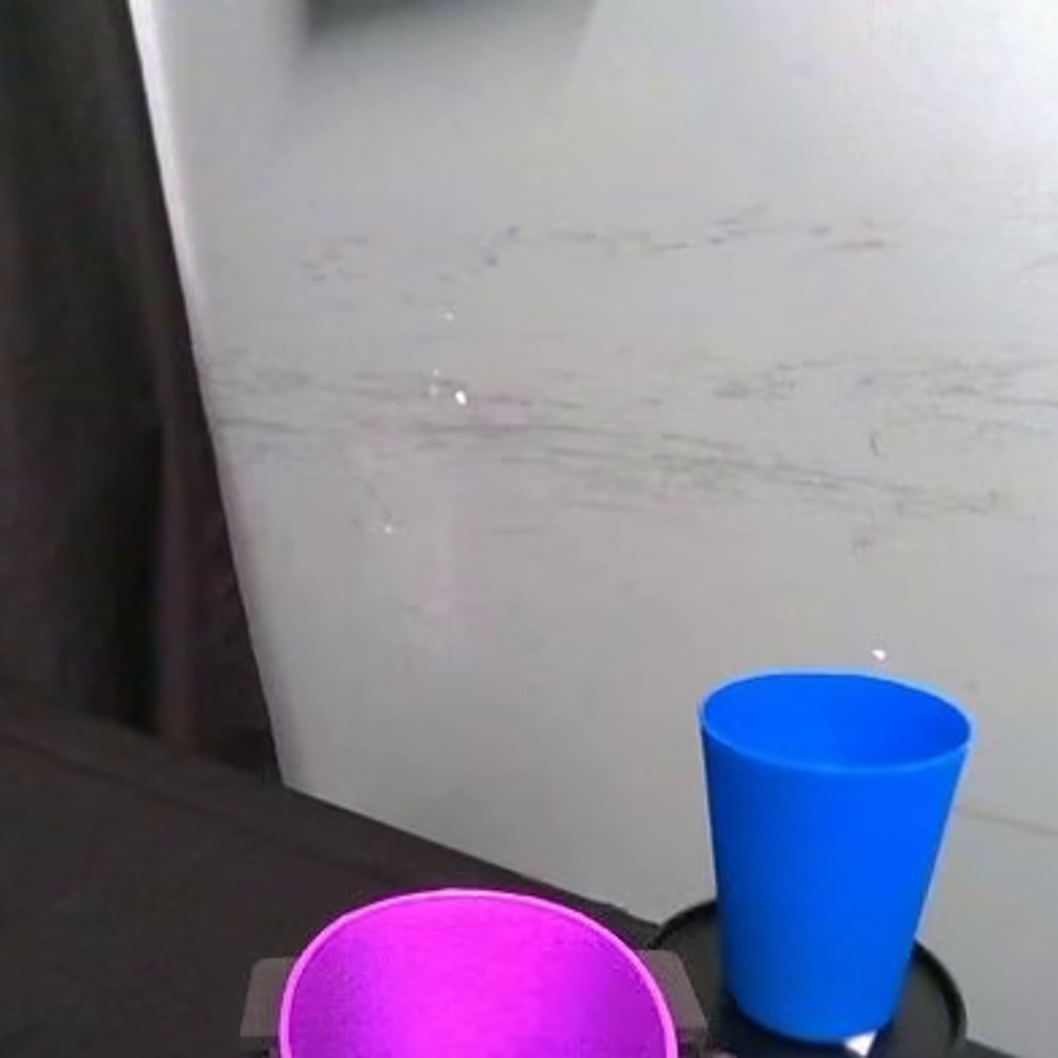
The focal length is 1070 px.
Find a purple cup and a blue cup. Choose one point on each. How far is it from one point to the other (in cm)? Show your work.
Purple cup: pixel (479, 1040), depth ≈ 16.9 cm
Blue cup: pixel (827, 878), depth ≈ 24.8 cm
Gap across the image ≈ 8.9 cm
Depth gap = 24.8 − 16.9 = 7.9 cm
Total distance = √(gap across the image² + depth gap²) = √(8.9² + 7.9²) = 11.9 cm
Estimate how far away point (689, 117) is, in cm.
62.4
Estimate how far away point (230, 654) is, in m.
1.00
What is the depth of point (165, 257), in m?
0.93
